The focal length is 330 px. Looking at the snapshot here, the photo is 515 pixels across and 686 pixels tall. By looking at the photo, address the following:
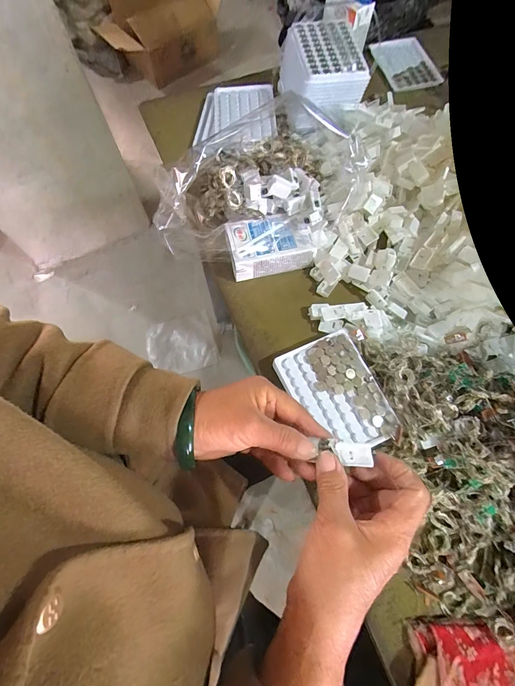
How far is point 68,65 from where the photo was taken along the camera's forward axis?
74.7 centimetres

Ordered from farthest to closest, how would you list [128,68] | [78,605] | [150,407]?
[128,68] → [150,407] → [78,605]

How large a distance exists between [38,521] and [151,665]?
0.110 meters

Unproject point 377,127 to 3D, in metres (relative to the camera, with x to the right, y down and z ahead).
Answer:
(0.170, -0.305, 0.461)

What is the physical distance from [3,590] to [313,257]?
39.6cm

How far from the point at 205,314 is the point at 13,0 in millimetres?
811

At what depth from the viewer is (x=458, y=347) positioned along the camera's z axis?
0.381m

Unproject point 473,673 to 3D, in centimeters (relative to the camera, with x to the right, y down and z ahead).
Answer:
(18.5, 28.3, 27.8)

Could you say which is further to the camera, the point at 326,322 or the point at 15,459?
the point at 326,322

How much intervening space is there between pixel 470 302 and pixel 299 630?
354 millimetres

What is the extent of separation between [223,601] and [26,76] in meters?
1.037

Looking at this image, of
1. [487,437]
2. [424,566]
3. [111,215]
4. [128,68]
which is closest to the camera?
[424,566]

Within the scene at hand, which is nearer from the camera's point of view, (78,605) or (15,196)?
(78,605)

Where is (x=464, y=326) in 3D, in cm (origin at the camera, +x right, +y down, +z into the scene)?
(23.8, -1.9, 37.4)

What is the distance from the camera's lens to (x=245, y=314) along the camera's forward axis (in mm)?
413

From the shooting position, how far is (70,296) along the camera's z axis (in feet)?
3.969

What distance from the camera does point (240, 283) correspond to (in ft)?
1.405

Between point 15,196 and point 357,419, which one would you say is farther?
point 15,196

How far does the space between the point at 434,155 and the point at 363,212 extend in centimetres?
10.5

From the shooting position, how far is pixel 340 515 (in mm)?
231

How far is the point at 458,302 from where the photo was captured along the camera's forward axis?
0.379 m

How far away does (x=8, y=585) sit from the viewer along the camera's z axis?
0.148 m

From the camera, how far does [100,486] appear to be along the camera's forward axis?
0.197 meters
